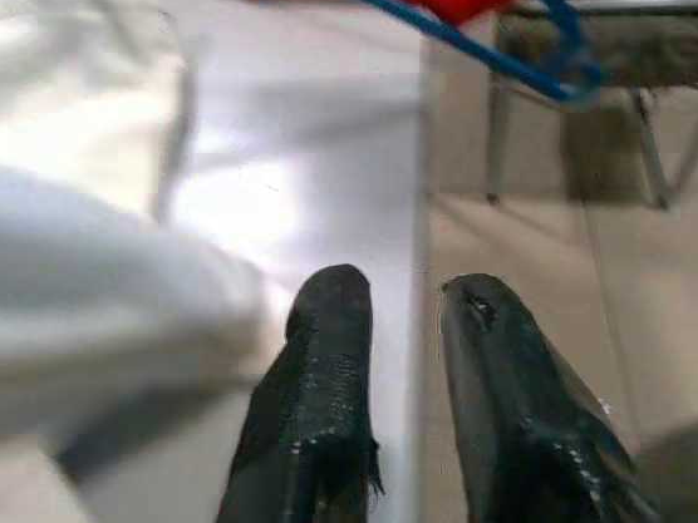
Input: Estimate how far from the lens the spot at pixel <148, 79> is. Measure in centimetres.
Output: approximately 25.9cm
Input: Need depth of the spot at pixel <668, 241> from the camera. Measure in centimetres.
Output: approximately 85.6cm
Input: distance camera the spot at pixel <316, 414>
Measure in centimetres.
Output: approximately 6.1cm
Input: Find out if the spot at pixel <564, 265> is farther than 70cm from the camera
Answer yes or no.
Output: yes
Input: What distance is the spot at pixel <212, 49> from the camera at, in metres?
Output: approximately 0.293m
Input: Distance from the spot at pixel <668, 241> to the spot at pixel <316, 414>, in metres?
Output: approximately 0.970m
